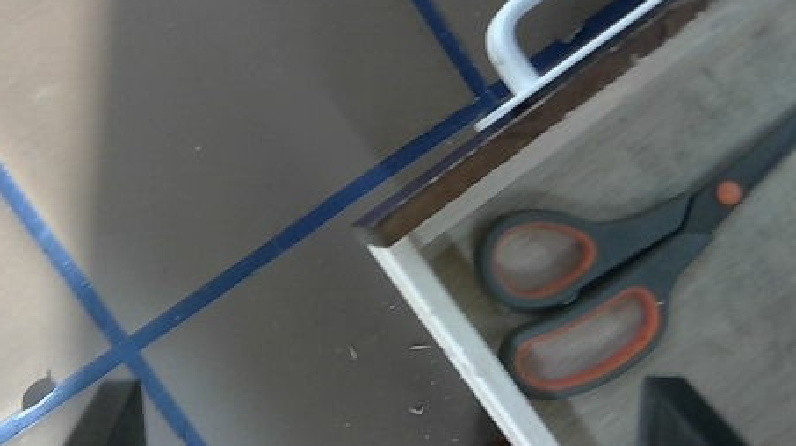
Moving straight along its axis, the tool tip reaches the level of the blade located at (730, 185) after 18.5 centimetres.
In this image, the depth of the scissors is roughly 33.1 centimetres.
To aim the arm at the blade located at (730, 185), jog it 14.7 centimetres to the right and 0.3 centimetres up.
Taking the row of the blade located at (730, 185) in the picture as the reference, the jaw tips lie below it.
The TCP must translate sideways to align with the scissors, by 9.7 centimetres to the right.
